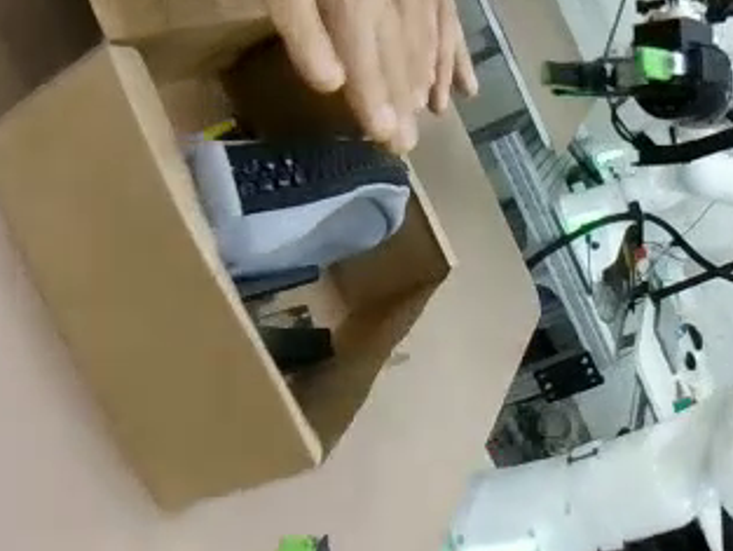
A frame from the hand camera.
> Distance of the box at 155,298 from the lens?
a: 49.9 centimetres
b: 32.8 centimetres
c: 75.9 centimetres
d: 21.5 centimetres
b: 32.8 centimetres
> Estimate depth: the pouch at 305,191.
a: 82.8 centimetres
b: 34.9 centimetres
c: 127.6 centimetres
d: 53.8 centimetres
b: 34.9 centimetres
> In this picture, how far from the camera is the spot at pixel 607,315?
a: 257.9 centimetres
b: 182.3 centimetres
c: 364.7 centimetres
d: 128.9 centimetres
b: 182.3 centimetres
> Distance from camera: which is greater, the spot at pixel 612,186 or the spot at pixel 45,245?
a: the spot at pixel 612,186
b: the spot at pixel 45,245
a: the spot at pixel 612,186
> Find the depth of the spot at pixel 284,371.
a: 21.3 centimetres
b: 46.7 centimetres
b: 46.7 centimetres
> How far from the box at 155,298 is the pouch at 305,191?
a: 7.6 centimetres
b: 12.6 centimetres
a: 7.6 centimetres
